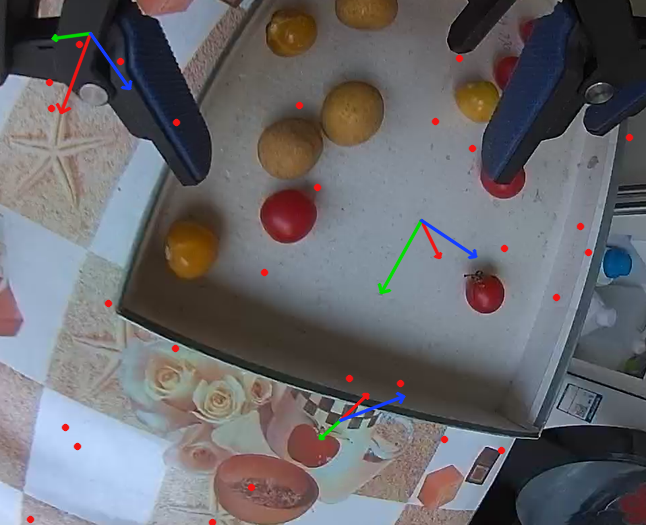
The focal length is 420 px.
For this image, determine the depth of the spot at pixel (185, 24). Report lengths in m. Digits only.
0.159

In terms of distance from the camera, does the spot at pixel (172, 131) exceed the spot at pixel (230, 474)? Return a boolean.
False

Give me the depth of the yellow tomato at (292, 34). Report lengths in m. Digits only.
0.154

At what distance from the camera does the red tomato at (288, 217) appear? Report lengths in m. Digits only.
0.160

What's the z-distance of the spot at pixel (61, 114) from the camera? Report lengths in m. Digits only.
0.145

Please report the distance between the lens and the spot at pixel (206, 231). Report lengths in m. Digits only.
0.152

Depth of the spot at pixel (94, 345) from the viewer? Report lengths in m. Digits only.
0.155

